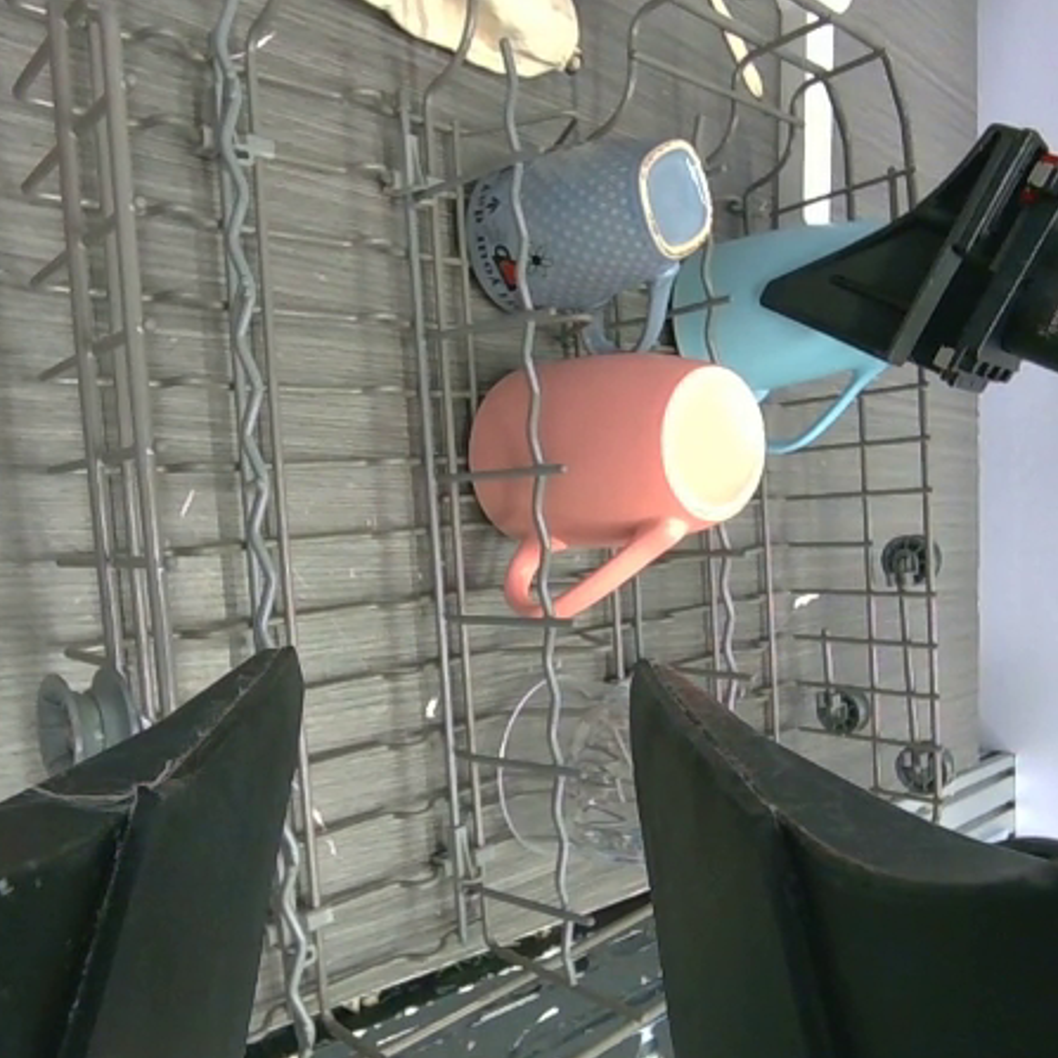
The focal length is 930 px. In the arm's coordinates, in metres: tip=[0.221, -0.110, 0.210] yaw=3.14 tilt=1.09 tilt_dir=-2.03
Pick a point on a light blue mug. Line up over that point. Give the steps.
Light blue mug: pixel (772, 351)
Going straight down, the gripper lands at: (74, 627)
Error right in the picture ≈ 0.318 m
Error up in the picture ≈ 0.137 m
Picture right, in the arm's axes = (cos(yaw), sin(yaw)) = (cos(3.14), sin(3.14)) = (-1.000, 0.002)
Picture up, in the arm's axes = (-sin(yaw), cos(yaw)) = (-0.002, -1.000)
Move = error right · picture right + error up · picture up = 0.318 · (-1.000, 0.002) + 0.137 · (-0.002, -1.000) = (-0.318, -0.136) m
New position = tip + move = (0.221, -0.110) + (-0.318, -0.136) = (-0.097, -0.246) m
Distance to move = √((-0.318)² + (-0.136)²) = 0.346 m
Lined up to begin with (within 0.02 m)? 0.346 ≥ 0.02, so no
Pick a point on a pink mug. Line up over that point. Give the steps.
Pink mug: pixel (656, 434)
Going straight down, the gripper lands at: (74, 627)
Error right in the picture ≈ 0.164 m
Error up in the picture ≈ 0.069 m
Picture right, in the arm's axes = (cos(yaw), sin(yaw)) = (cos(3.14), sin(3.14)) = (-1.000, 0.002)
Picture up, in the arm's axes = (-sin(yaw), cos(yaw)) = (-0.002, -1.000)
Move = error right · picture right + error up · picture up = 0.164 · (-1.000, 0.002) + 0.069 · (-0.002, -1.000) = (-0.164, -0.069) m
New position = tip + move = (0.221, -0.110) + (-0.164, -0.069) = (0.057, -0.179) m
Distance to move = √((-0.164)² + (-0.069)²) = 0.178 m
Lined up to begin with (within 0.02 m)? 0.178 ≥ 0.02, so no
